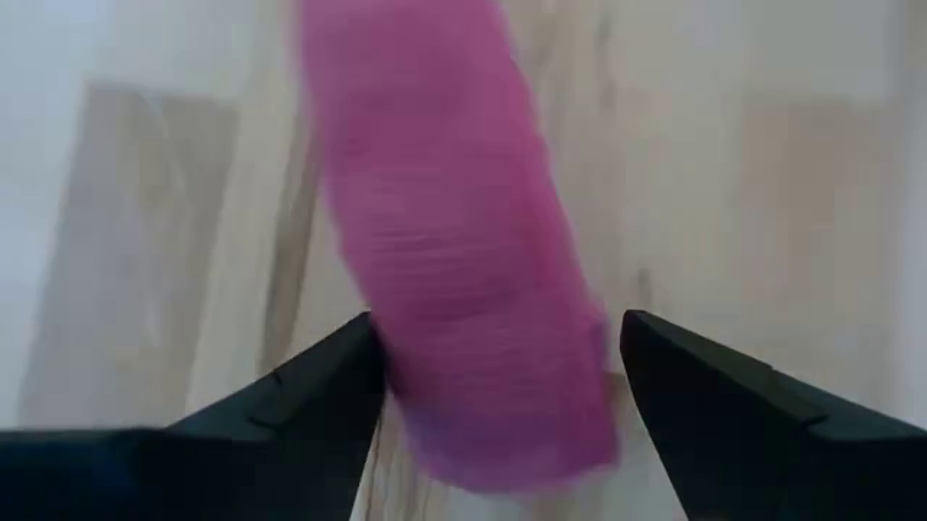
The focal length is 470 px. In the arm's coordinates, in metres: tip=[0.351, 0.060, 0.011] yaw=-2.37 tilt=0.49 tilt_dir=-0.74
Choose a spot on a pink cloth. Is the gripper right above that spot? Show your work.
Pink cloth: pixel (449, 214)
Going straight down, the gripper lands at: (506, 335)
Error right in the image ≈ -0.013 m
Error up in the image ≈ 0.025 m
Image right, in the arm's axes = (cos(yaw), sin(yaw)) = (cos(-2.37), sin(-2.37)) = (-0.717, -0.697)
Image up, in the arm's axes = (-sin(yaw), cos(yaw)) = (0.697, -0.717)
Move = error right × image right + error up × image up = -0.013 × (-0.717, -0.697) + 0.025 × (0.697, -0.717) = (0.027, -0.009) m
New position = tip + move = (0.351, 0.060) + (0.027, -0.009) = (0.378, 0.051) m
Length of the move = √(0.027² + (-0.009)²) = 0.028 m
Lined up (within 0.02 m)? 0.028 ≥ 0.02, so no
